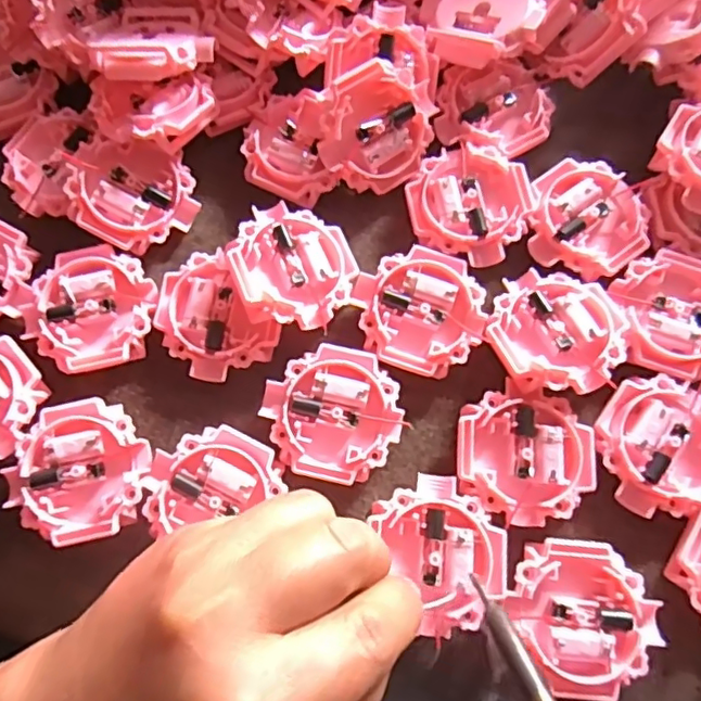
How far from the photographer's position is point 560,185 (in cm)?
27.2

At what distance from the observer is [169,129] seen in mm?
252

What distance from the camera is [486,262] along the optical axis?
264 mm

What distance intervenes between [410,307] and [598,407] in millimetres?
87

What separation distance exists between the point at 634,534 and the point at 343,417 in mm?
125

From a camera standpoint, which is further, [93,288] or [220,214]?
[220,214]

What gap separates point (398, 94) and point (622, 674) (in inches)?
9.42

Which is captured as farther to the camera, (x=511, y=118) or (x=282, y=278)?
(x=511, y=118)

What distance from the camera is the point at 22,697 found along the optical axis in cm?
18.5

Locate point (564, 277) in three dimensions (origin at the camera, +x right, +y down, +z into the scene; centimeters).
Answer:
(9.1, -3.2, 26.5)

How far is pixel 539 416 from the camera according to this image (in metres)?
0.249

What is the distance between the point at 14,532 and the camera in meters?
0.241

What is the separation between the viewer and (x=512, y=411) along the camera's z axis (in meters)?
0.249

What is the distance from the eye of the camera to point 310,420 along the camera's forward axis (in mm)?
246

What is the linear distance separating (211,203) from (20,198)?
0.084 metres

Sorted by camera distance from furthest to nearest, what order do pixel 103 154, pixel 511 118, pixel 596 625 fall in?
1. pixel 511 118
2. pixel 103 154
3. pixel 596 625

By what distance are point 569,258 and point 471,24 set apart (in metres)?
0.116

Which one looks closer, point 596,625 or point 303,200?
point 596,625

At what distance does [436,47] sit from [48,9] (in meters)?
0.173

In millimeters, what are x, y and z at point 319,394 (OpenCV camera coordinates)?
(-13, 17, 245)

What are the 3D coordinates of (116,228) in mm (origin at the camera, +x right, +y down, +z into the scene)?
(-102, -53, 259)

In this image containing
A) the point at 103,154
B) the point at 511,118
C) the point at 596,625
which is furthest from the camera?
the point at 511,118

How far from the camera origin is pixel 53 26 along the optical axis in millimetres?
257
